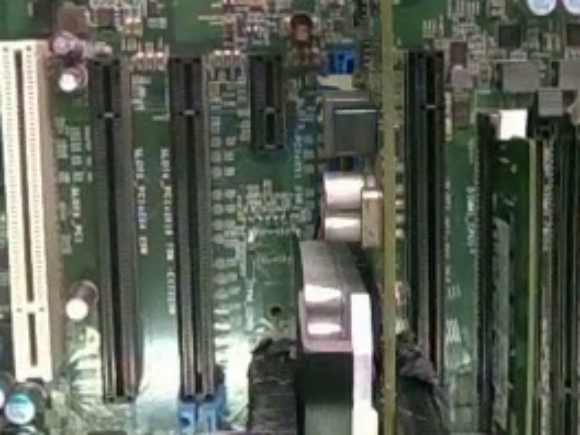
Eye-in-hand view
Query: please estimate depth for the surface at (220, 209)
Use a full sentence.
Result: The distance between the lens and the surface at (220, 209) is 23.2 cm.
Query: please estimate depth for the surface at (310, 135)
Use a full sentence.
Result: The distance between the lens and the surface at (310, 135) is 22.9 cm.
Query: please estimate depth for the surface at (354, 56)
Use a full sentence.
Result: The distance between the lens and the surface at (354, 56) is 22.1 cm.
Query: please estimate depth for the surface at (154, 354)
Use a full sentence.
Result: The distance between the lens and the surface at (154, 354) is 23.8 cm.
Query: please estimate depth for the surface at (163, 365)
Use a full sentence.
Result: The distance between the lens and the surface at (163, 365) is 23.9 cm.
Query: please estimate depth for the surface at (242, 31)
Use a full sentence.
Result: The distance between the lens and the surface at (242, 31) is 22.3 cm.
